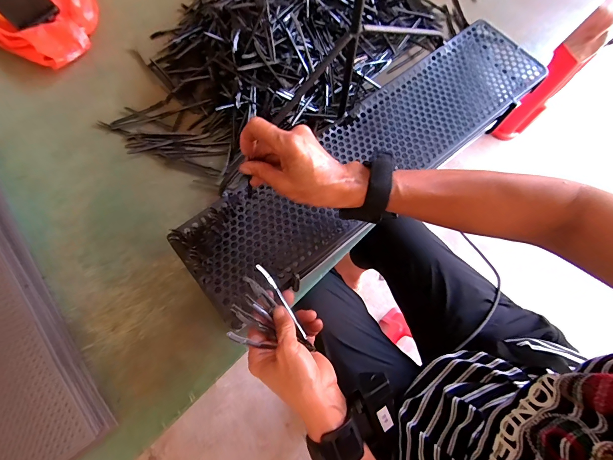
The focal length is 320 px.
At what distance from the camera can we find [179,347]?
1.472 ft

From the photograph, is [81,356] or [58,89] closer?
[81,356]

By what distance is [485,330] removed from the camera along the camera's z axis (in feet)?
1.53

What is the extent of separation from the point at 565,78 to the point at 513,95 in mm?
685

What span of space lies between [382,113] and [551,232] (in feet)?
0.90

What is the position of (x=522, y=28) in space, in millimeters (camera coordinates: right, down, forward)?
(441, -411, 649)

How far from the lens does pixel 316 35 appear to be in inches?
20.94

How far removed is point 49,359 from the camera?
40.3 centimetres

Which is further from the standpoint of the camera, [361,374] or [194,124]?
[194,124]

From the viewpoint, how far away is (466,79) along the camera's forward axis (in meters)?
0.49

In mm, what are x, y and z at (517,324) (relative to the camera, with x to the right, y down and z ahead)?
(322, 143, 484)

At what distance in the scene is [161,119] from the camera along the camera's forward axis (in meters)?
0.55

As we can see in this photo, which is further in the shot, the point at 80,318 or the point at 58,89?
the point at 58,89

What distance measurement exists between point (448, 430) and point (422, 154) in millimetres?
347

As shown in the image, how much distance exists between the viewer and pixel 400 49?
59.2 centimetres

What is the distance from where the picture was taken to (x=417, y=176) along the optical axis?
12.57 inches

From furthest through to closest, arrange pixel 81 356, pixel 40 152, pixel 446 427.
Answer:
pixel 40 152 > pixel 81 356 > pixel 446 427

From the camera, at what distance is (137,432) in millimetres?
407

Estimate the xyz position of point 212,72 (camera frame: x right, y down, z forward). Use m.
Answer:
(-0.158, -0.265, 0.536)

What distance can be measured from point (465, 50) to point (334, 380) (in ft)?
1.70

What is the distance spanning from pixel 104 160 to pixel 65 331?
270 millimetres

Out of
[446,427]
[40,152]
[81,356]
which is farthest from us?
[40,152]

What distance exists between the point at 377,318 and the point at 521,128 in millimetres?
862
